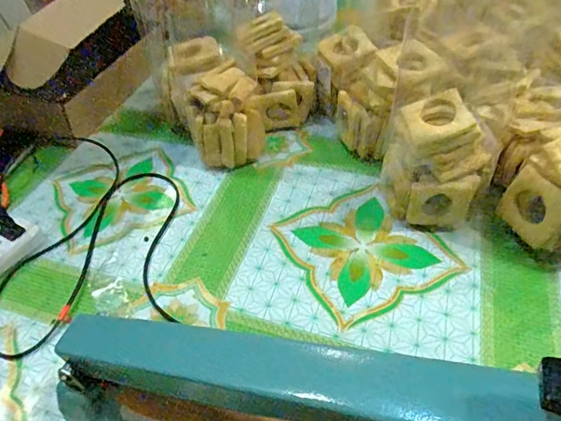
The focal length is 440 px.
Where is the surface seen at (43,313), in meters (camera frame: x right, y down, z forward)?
(-0.233, 0.101, 0.418)

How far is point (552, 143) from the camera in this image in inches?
16.32

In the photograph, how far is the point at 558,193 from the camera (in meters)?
0.42

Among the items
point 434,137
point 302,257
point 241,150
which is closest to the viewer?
point 434,137

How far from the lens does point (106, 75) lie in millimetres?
622

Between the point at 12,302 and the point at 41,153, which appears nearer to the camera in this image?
the point at 12,302

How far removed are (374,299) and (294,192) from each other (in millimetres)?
163

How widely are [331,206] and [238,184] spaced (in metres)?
0.12

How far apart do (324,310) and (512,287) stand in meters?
0.18

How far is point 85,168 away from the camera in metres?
0.57

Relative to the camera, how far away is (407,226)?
484 mm

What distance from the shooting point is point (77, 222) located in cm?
50.2

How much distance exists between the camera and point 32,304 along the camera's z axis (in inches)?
16.68

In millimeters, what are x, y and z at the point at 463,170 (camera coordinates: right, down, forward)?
(173, -38, 433)

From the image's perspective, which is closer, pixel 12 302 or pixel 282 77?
pixel 12 302

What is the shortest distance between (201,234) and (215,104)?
0.507ft

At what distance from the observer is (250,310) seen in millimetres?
418

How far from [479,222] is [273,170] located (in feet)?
0.78

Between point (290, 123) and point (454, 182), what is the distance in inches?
9.42

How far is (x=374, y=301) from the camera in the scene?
422 millimetres

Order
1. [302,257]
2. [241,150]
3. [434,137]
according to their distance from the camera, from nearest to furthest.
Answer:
[434,137], [302,257], [241,150]

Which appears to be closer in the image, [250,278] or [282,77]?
[250,278]

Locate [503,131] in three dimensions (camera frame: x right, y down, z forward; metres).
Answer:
(0.234, -0.083, 0.483)
